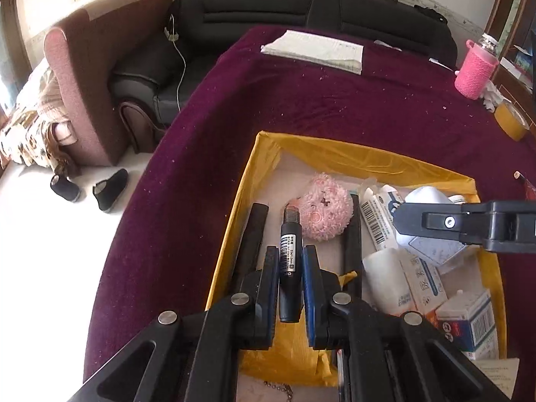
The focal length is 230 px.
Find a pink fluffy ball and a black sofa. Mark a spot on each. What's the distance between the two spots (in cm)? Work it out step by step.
Pink fluffy ball: at (325, 212), depth ≈ 16.3 cm
Black sofa: at (306, 13), depth ≈ 101.8 cm
Difference in the image plane ≈ 103.2 cm
Depth difference = 101.8 − 16.3 = 85.5 cm
Distance = √(difference in the image plane² + depth difference²) = √(103.2² + 85.5²) = 134.0 cm
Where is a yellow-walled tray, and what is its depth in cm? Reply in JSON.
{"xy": [325, 151], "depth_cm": 19.1}
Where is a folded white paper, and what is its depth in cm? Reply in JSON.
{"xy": [313, 52], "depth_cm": 38.6}
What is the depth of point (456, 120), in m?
0.329
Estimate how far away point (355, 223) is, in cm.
17.5
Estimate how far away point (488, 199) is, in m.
0.230
